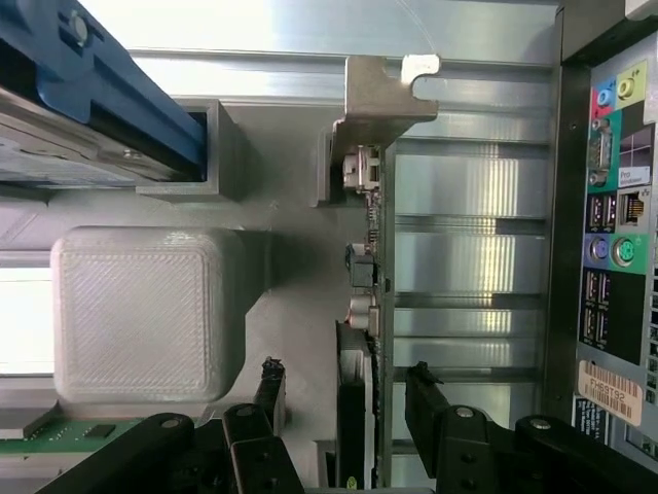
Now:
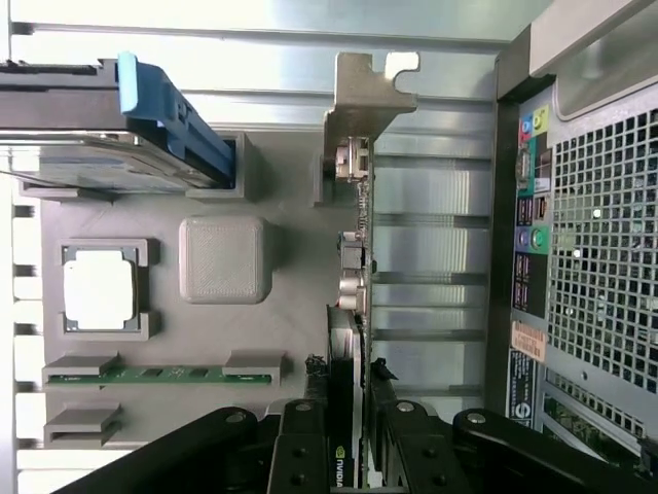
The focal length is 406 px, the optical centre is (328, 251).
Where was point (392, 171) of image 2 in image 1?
[417, 160]
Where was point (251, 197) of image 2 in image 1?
[231, 193]
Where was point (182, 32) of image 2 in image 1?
out of view
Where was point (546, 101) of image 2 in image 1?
[643, 56]
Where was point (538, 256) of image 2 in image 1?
[625, 276]
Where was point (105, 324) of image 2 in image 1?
[34, 366]
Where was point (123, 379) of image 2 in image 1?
[58, 444]
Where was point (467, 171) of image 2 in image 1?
[515, 160]
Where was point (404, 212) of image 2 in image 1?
[432, 214]
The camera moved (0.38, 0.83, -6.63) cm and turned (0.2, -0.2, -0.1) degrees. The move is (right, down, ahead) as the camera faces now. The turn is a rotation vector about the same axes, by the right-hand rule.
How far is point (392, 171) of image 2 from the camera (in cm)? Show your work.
Match in image 1: (417, 160)
Lens distortion: small
With the camera's turn undone = (417, 160) rotated by (-0.2, 0.2, 0.1) degrees = (419, 162)
Shift in x = 419 - 392 = 27 px
Pixels from centre = 419 - 328 = 91 px
Depth = (focal length * move right - pixels from centre * move ahead) / shift = (406 * 0.38 - 91 * (-6.63)) / 27 = (154.28 - (-603.33)) / 27 = 757.61 / 27 = 28.1 cm
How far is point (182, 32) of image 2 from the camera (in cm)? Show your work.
Match in image 1: out of view, so can't triangulate
Estimated depth ~ 26.8 cm
